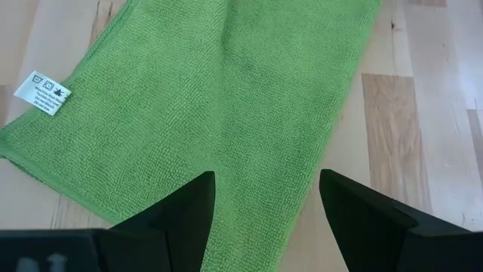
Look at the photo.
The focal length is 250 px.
Question: From where this photo was taken, how far away is the white care tag in centimeters?
Answer: approx. 17.1 cm

Question: Relative to the gripper, is the white care tag on the left? Write 1 for yes and 0 for no.
Answer: 1

Question: In the wrist-mounted camera's frame, is an up or a down shift needed to point at the white care tag?
Answer: up

